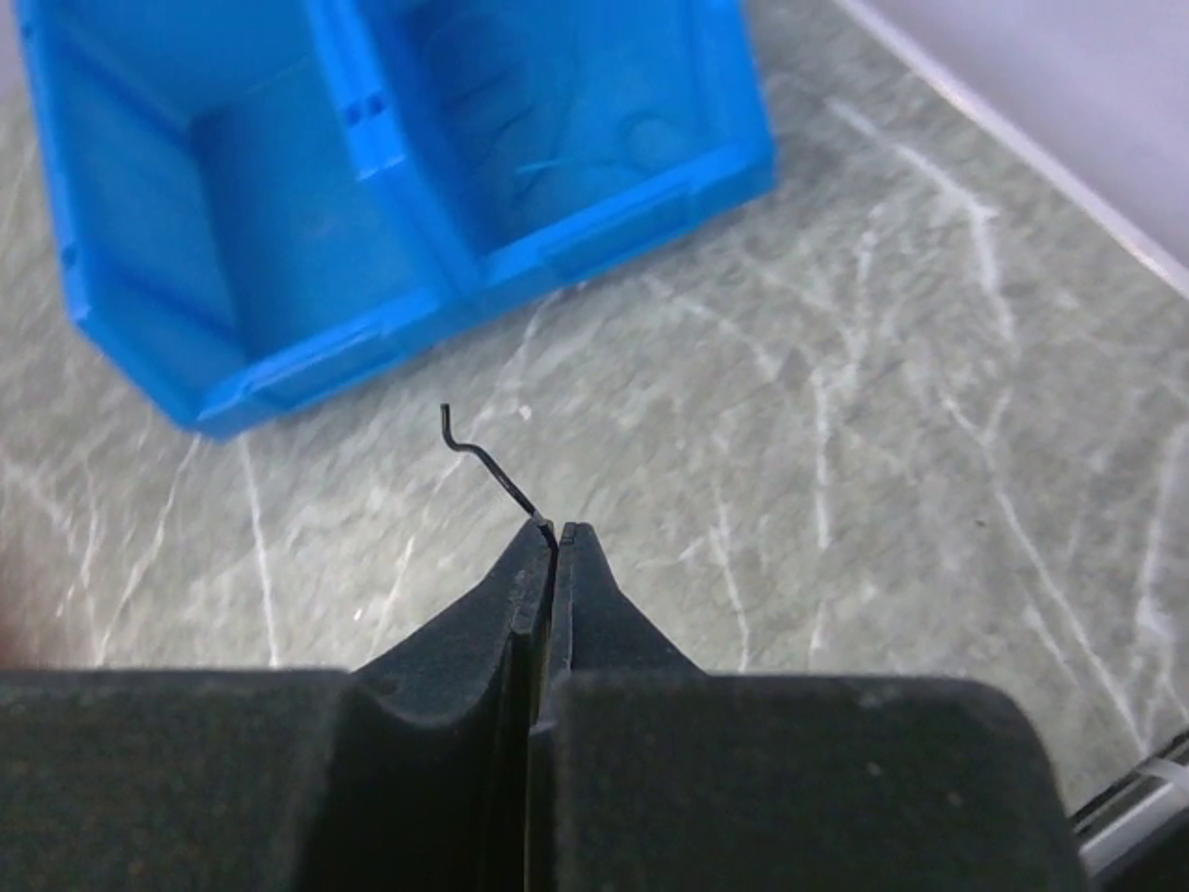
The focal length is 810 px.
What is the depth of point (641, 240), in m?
0.377
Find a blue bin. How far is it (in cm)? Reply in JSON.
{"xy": [532, 121], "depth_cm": 44.2}
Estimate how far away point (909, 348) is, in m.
0.370
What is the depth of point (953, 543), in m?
0.346
